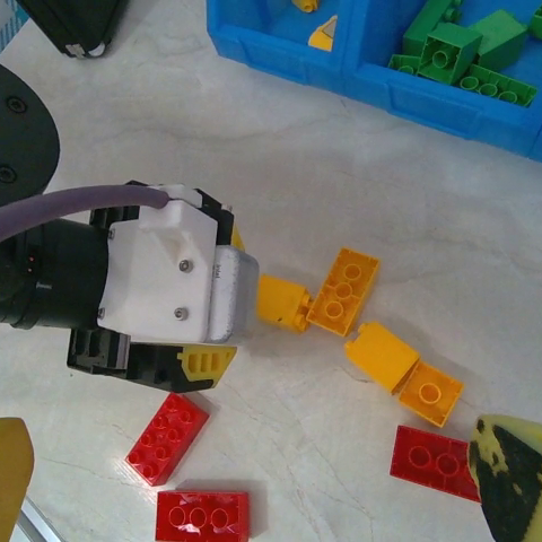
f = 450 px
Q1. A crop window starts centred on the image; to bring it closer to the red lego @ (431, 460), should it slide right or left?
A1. right

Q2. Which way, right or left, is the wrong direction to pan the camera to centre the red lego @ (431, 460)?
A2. left

